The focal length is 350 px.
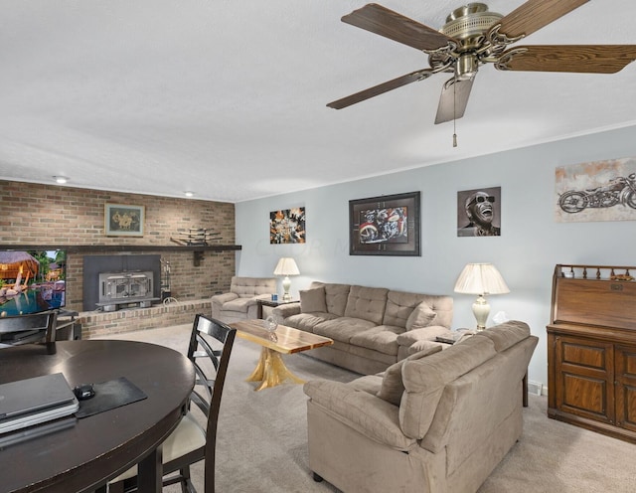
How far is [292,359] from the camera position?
442 cm

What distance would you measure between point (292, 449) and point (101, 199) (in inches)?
206

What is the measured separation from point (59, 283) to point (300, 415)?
14.3ft

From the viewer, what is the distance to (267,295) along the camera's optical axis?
20.1 ft

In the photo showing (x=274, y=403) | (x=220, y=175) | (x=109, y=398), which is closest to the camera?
(x=109, y=398)

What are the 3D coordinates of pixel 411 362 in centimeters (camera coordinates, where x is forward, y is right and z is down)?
(161, 43, 53)

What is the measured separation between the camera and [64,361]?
1.60 m

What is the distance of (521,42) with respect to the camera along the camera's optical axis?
1814 millimetres

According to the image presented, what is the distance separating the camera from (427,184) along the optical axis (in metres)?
4.25

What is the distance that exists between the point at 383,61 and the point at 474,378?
5.52 feet

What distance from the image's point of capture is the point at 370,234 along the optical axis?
15.9 ft

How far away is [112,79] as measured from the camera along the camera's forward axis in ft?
6.75

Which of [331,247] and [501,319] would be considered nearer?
[501,319]

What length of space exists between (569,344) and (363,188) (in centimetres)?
304

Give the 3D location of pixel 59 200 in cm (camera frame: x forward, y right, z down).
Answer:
(538, -394, -70)

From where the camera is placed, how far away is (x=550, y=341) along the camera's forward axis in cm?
282

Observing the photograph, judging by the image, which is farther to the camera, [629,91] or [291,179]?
[291,179]

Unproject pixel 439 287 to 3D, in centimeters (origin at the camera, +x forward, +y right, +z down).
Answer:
(414, 143, 48)

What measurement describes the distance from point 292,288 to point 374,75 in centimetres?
454

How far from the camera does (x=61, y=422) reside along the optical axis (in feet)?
3.36

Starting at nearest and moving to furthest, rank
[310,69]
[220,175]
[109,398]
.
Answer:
1. [109,398]
2. [310,69]
3. [220,175]

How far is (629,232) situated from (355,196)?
9.99 feet

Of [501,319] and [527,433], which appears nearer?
[527,433]
